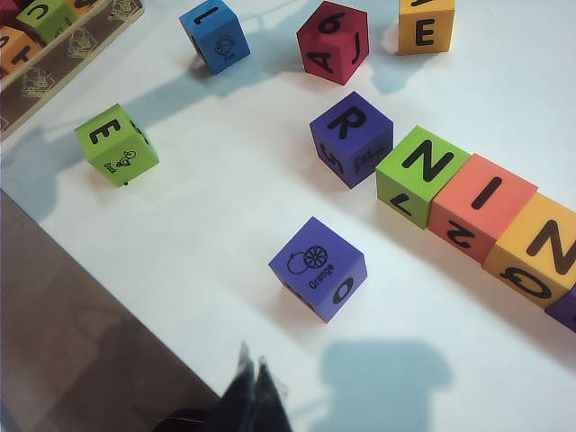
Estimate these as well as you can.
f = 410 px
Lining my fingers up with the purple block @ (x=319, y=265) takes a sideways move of 2.4cm to the right.
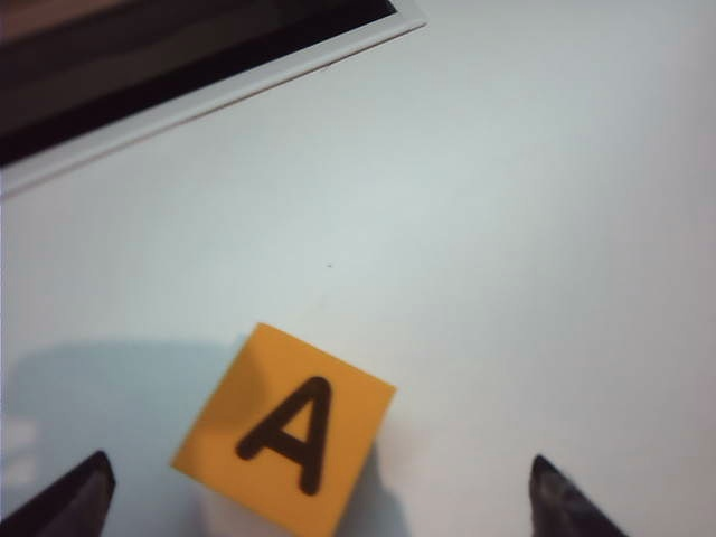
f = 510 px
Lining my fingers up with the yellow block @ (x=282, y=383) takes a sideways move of 1.6cm to the left.
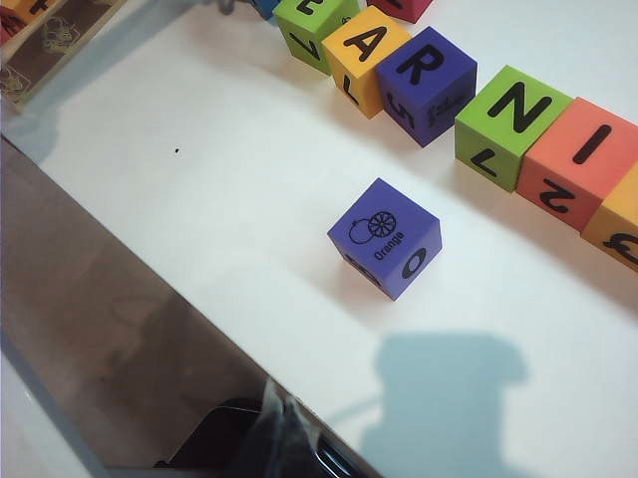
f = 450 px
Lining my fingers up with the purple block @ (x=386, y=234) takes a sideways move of 4.4cm to the right.
